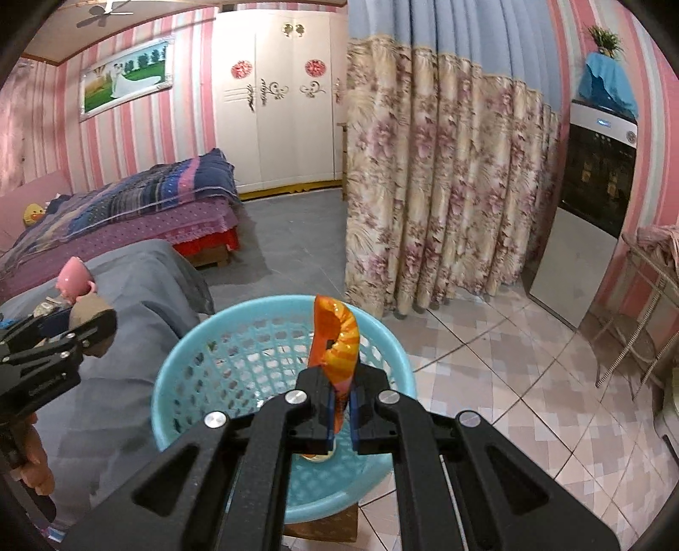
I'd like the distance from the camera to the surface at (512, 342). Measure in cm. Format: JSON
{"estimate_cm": 86.9}
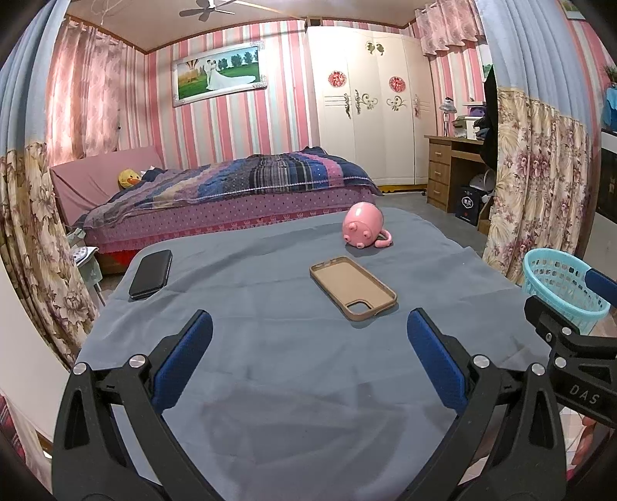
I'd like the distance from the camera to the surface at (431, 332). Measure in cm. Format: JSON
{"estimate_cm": 8.5}
